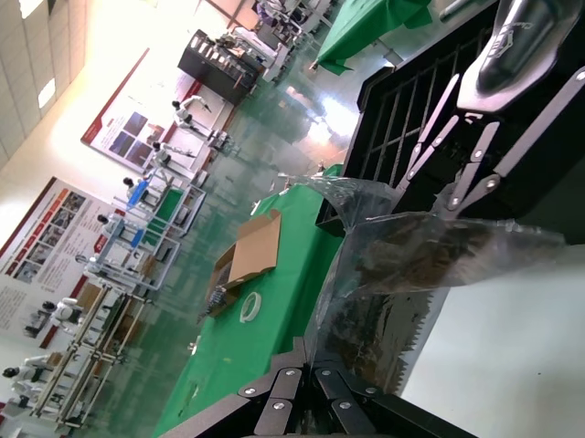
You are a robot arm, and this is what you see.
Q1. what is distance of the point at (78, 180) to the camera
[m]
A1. roughly 6.914 m

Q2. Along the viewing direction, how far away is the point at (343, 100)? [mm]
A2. roughly 3580 mm

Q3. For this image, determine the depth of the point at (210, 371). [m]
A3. roughly 1.085 m

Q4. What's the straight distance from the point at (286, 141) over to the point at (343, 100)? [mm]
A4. roughly 1111 mm

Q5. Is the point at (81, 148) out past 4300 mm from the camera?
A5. yes

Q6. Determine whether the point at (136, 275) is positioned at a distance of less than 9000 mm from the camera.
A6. yes

